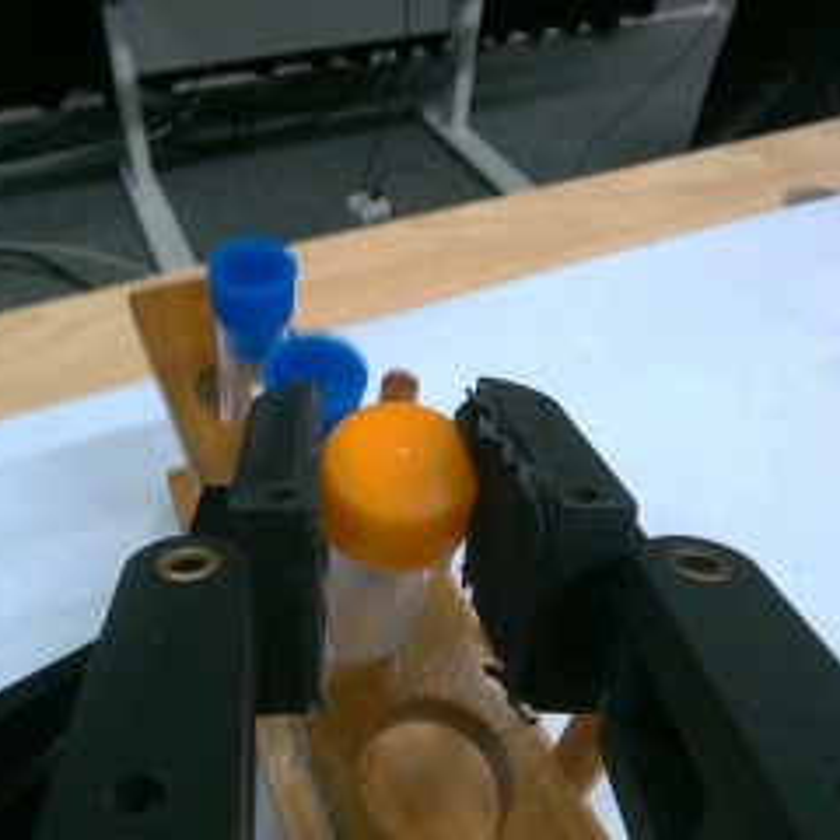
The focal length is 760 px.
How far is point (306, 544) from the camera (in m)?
0.076
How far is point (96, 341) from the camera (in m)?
0.350
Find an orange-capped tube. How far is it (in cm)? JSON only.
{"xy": [393, 463], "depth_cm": 9.1}
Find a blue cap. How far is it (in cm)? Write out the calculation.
Pixel: (250, 264)
Edge pixels: (252, 239), (252, 355)
Apparent span = 355 - 239 = 116 px
Actual span ~ 2.2 cm
Distance from the camera = focal length * actual span / apparent span = 760 * 2.2 / 116 = 14.4 cm
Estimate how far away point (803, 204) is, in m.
0.440
